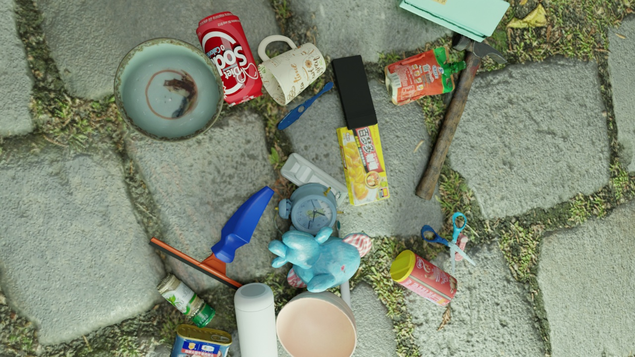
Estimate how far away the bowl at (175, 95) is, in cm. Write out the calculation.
Endpoints: (113, 89), (222, 89)
Physical size ≈ 17.6 cm
Size in the image = 222 − 113 = 109 px
Focal length ≈ 460 px
Distance from the camera = focal length × physical size ÷ size in the image = 460 × 17.6 ÷ 109 = 74.3 cm
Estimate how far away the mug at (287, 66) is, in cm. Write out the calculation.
Endpoints: (264, 88), (315, 45)
Physical size ≈ 11.6 cm
Size in the image = √((315 − 264)² + (88 − 45)²) = 67 px
Distance from the camera = focal length × physical size ÷ size in the image = 460 × 11.6 ÷ 67 = 79.6 cm
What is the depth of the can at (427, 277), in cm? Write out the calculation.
Endpoints: (393, 261), (453, 297)
Physical size ≈ 14.0 cm
Size in the image = √((453 − 393)² + (297 − 261)²) = 70 px
Distance from the camera = focal length × physical size ÷ size in the image = 460 × 14.0 ÷ 70 = 92.0 cm
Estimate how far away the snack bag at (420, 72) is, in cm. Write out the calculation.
Endpoints: (386, 88), (465, 62)
Physical size ≈ 15.5 cm
Size in the image = √((465 − 386)² + (88 − 62)²) = 83 px
Distance from the camera = focal length × physical size ÷ size in the image = 460 × 15.5 ÷ 83 = 85.9 cm
